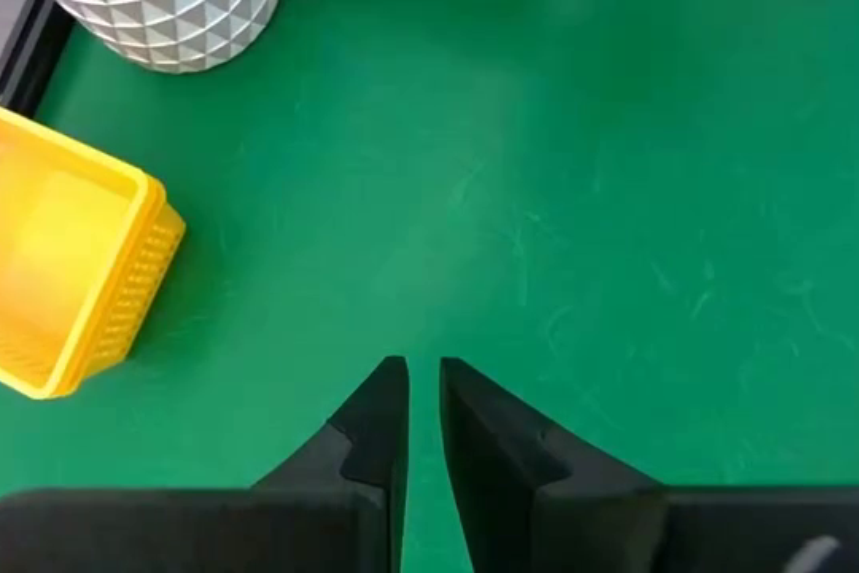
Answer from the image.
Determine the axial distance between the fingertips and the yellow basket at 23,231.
20.1 centimetres

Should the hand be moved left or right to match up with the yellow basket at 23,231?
left

